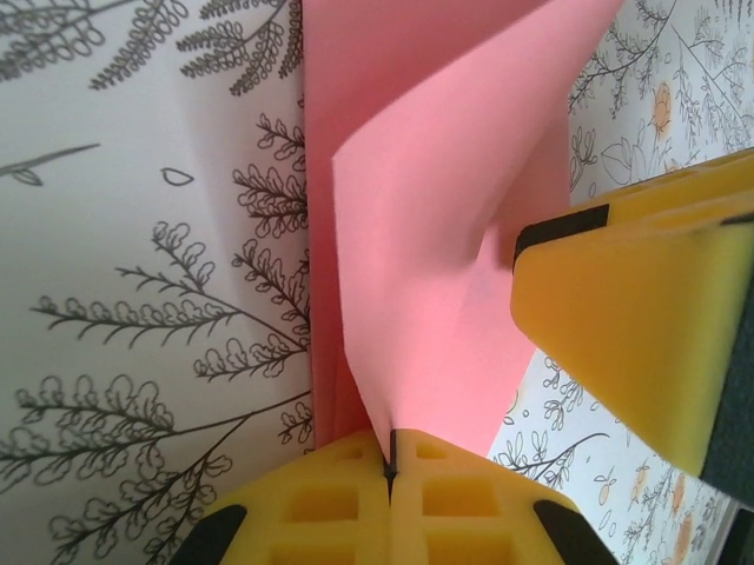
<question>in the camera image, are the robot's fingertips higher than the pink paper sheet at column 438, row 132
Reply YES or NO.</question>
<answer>NO.</answer>
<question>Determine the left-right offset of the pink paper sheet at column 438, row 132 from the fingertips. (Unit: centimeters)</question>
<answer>0.9 cm to the right.</answer>
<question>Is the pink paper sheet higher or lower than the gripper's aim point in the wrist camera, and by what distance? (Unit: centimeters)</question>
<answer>6.0 cm up.</answer>
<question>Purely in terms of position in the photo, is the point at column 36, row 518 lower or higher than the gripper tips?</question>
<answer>Lower.</answer>
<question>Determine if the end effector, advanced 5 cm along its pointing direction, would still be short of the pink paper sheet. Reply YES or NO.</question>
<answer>NO.</answer>
